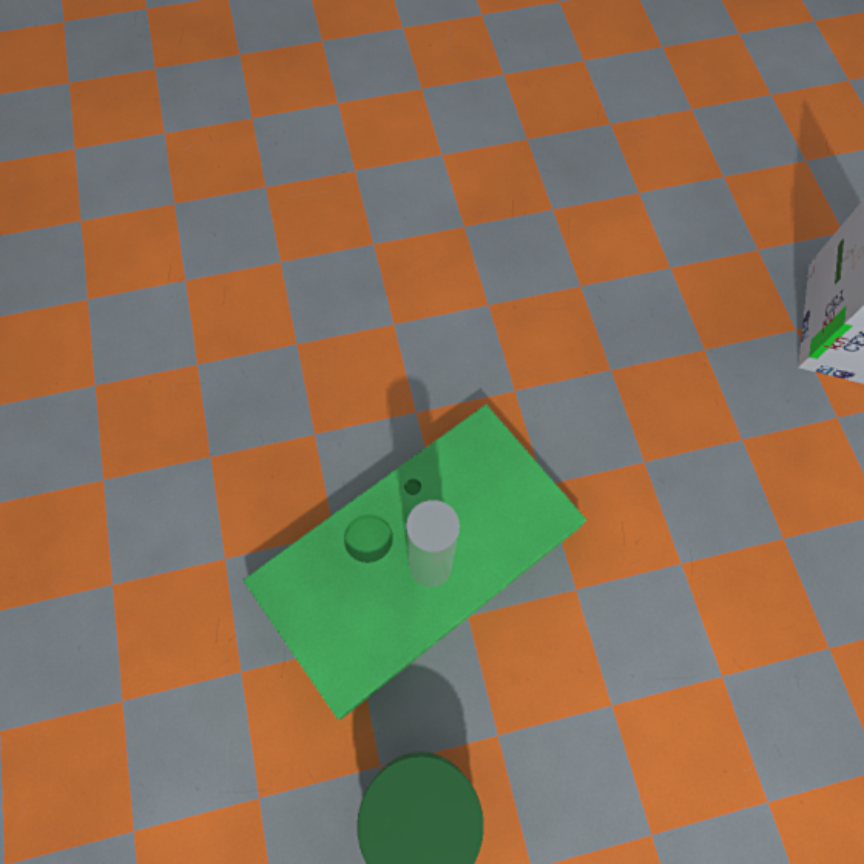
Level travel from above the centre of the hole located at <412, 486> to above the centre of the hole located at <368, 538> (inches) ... 1.0
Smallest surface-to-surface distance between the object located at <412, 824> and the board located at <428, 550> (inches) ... 0.9
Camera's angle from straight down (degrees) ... 21
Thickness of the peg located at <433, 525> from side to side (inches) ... 0.6
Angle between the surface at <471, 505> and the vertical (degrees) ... 90
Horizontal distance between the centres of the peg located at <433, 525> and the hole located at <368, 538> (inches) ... 1.0
